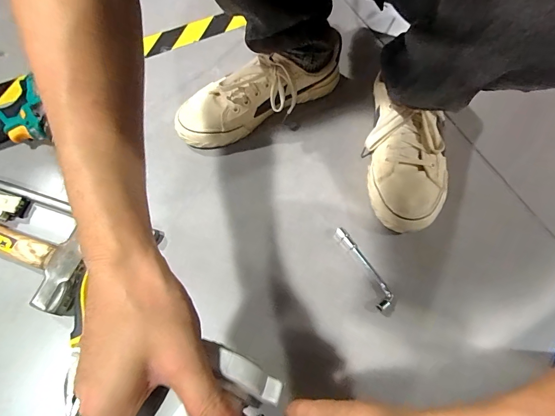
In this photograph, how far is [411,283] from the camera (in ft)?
1.381

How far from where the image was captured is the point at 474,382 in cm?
38.8

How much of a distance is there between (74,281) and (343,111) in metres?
0.439

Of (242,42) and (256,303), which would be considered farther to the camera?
(242,42)

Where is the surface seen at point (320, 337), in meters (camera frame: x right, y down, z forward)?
(0.049, 0.151, 0.392)

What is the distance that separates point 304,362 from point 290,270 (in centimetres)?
10.5

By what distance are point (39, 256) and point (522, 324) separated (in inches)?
22.65

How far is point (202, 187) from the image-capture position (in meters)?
0.458

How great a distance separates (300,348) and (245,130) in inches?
11.80

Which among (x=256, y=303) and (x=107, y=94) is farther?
(x=256, y=303)

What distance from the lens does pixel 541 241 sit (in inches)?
17.95

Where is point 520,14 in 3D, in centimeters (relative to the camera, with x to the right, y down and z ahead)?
(13.6, -10.9, 19.7)

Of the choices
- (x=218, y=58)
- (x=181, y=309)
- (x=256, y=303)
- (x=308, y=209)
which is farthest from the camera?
(x=218, y=58)

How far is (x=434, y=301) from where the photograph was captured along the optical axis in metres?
0.417

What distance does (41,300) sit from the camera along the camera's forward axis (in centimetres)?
35.4

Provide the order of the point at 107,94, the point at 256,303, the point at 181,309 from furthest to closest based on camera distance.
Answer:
the point at 256,303, the point at 107,94, the point at 181,309

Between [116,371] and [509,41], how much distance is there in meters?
0.297

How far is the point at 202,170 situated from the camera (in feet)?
1.545

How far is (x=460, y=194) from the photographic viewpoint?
1.553 ft

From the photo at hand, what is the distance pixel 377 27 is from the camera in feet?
2.027

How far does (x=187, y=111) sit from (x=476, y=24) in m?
0.353

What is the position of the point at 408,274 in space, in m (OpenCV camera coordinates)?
(0.161, 0.082, 0.425)

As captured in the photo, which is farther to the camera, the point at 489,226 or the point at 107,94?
the point at 489,226
